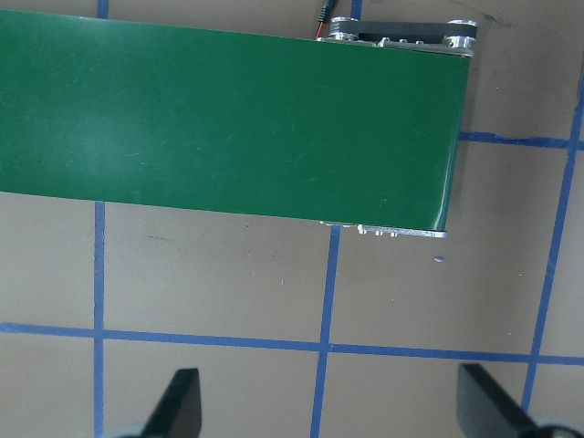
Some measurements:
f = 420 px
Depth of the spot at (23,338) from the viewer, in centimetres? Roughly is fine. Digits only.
46

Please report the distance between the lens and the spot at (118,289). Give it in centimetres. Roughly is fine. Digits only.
45

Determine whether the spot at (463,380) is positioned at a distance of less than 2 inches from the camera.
no

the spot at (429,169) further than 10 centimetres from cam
yes

